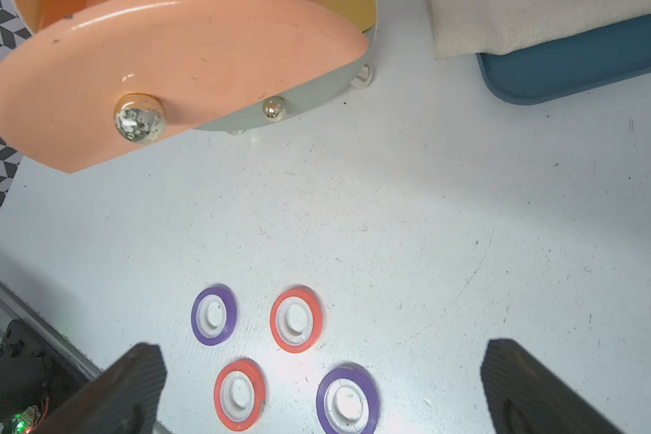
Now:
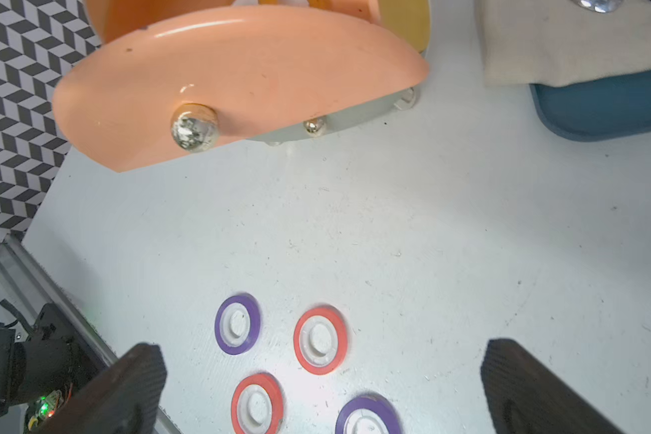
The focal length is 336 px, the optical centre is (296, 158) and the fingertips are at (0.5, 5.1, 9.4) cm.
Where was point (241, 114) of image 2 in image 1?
[188, 101]
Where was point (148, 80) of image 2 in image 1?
[81, 71]
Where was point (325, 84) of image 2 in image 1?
[267, 64]
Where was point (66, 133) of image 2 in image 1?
[5, 136]
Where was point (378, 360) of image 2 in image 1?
[352, 331]
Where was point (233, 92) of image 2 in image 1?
[175, 79]
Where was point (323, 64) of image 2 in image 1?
[263, 44]
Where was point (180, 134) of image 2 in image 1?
[124, 126]
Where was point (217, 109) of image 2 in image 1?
[161, 98]
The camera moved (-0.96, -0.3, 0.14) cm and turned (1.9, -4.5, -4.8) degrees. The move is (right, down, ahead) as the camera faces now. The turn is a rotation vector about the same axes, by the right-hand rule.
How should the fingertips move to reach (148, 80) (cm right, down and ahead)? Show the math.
Match in image 1: (81, 71)
Lens distortion: small
Corrected for the turn = (81, 71) rotated by (-1.9, 4.5, 4.8) degrees = (125, 71)
Parallax in x = 125 - 148 = -23 px
Pixels from centre = 125 - 296 = -171 px
Depth = (focal length × move right - pixels from centre × move ahead) / parallax = (336 × (-0.96) - (-171) × 0.14) / (-23) = (-322.56 - (-23.94)) / (-23) = -298.62 / (-23) = 13.0 cm
Right of the camera ≈ -5.8 cm
Down from the camera ≈ -2.8 cm
From the fingertips = (right, down, depth) - fingertips = (-5.8, -2.8, 13.0) - (0.5, 5.1, 9.4) = (-6.3, -7.9, 3.6) cm
Is that point where the fingertips would close? no
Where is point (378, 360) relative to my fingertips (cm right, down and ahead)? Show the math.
Match in image 1: (352, 331)
Lens distortion: small, but non-square pixels can throw off triangulation
Estimated depth ≈ 27.9 cm
Right of the camera ≈ 6.7 cm
Down from the camera ≈ 15.7 cm
From the fingertips = (right, down, depth) - fingertips = (6.7, 15.7, 27.9) - (0.5, 5.1, 9.4) = (6.2, 10.6, 18.5) cm
Is that point where the fingertips would close? no
